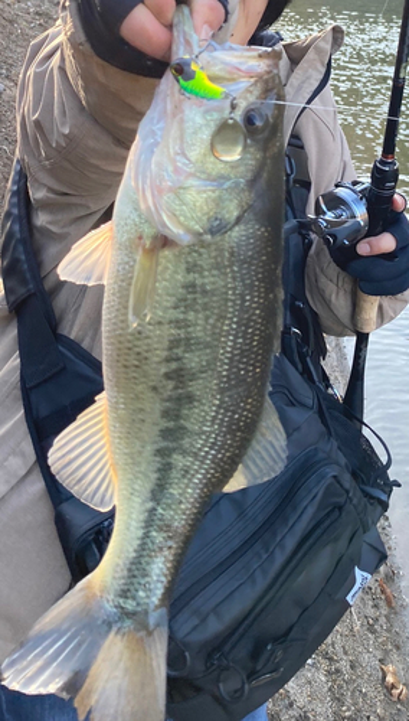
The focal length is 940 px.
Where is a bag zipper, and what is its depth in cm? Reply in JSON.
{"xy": [255, 612], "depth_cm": 67.3}
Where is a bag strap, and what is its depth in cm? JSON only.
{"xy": [294, 283], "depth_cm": 80.9}
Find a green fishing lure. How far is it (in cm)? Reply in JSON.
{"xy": [195, 80], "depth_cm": 55.8}
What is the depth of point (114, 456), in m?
0.613
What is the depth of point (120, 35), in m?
0.556
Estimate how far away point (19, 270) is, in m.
0.678
